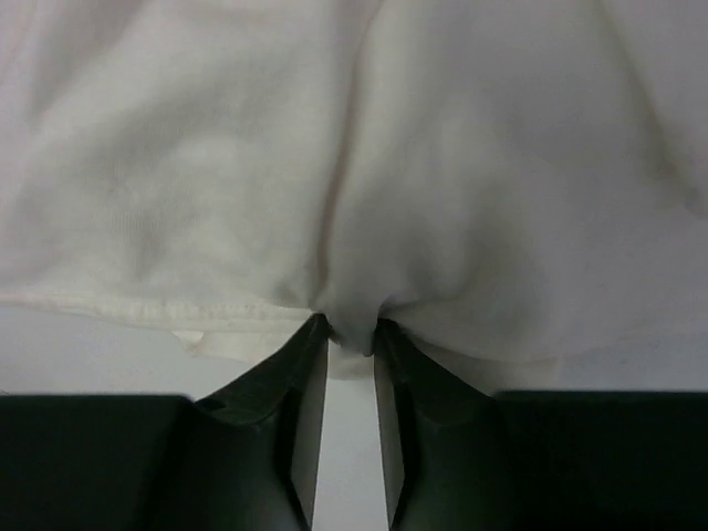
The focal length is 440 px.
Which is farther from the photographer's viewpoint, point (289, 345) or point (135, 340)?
point (135, 340)

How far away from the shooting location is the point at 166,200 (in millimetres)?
132

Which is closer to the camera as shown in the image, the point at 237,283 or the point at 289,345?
the point at 289,345

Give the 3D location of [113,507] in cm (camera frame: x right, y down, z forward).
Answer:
(-1.6, 1.6, 2.9)

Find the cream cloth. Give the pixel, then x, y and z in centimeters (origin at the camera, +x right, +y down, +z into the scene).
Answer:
[354, 166], at (0.1, -2.4, 10.7)

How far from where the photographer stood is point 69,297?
16.3 centimetres

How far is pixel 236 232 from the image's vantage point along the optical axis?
0.131 metres

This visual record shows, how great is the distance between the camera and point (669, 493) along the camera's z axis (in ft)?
0.095

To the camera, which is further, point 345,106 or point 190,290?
point 190,290

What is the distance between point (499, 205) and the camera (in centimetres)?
10.8

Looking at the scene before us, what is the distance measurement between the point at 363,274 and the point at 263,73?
5.8 centimetres

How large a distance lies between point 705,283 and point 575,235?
35 mm

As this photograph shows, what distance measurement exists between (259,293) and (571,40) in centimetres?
11.0

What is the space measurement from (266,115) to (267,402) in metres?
0.070

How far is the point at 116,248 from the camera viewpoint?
0.481ft

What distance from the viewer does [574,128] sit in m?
0.099

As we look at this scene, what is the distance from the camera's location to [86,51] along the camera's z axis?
112 millimetres

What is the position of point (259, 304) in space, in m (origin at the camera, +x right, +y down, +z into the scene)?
(-0.031, 0.014, 0.150)
